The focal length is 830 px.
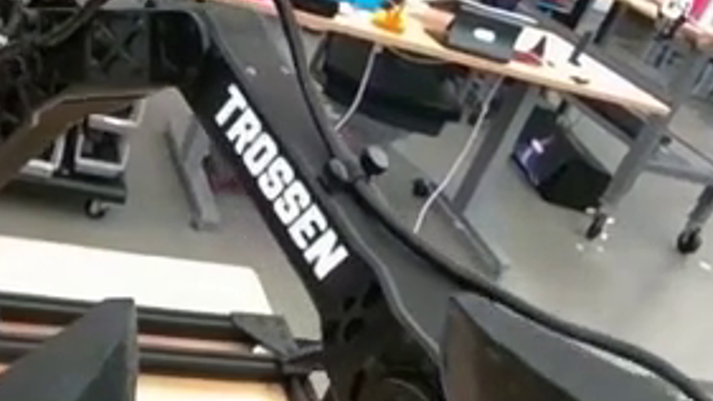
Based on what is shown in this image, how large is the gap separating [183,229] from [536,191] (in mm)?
2096

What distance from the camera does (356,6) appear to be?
8.352 ft

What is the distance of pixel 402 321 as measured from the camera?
0.310 meters

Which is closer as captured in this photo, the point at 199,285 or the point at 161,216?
the point at 199,285

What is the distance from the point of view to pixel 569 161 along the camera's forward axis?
13.175ft

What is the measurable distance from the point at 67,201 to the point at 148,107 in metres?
0.898

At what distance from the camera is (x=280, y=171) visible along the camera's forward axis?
341 mm

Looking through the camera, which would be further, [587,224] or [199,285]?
[587,224]

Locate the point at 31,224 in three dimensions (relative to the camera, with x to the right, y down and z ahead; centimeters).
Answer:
(-91.4, 6.9, 219.6)

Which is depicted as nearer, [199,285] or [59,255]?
[59,255]

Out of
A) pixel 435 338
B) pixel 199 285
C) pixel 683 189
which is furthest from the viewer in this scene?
pixel 683 189

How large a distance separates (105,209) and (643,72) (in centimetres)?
243.5

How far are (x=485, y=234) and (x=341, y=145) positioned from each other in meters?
3.121

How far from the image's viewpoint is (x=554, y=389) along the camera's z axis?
81 mm

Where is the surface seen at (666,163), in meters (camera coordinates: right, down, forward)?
(1.341, -0.165, 3.925)

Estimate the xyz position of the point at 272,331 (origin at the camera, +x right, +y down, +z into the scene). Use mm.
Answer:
(-85, 129, 811)

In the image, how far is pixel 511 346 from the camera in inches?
3.60

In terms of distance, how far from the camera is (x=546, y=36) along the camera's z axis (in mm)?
3174

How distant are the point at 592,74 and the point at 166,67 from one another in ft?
9.374

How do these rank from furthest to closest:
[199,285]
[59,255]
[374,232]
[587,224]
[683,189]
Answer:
[683,189] → [587,224] → [199,285] → [59,255] → [374,232]

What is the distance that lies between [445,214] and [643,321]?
0.821 metres

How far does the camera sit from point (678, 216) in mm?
4548

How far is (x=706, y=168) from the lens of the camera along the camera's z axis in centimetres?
412.7
